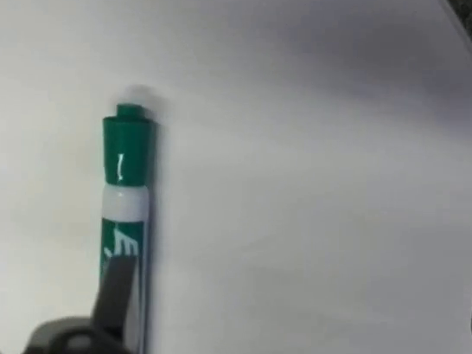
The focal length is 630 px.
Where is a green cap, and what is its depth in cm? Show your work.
Position in the image: (127, 128)
Edge pixels: (127, 104), (127, 186)
Size in pixels = 186 − 104 = 82 px
Actual size ≈ 3.0 cm
Distance = focal length × actual size / size in pixels = 630 × 3.0 / 82 = 23.0 cm
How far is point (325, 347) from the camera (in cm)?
25.4
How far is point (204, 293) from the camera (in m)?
0.251
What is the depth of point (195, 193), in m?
0.242
